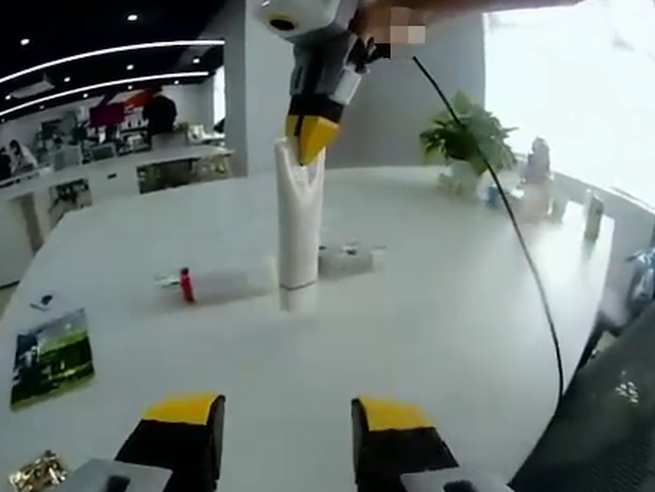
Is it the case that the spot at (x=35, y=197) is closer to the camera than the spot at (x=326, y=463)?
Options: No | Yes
No
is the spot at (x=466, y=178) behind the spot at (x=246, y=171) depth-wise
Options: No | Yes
No
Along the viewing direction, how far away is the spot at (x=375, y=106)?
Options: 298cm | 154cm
298cm
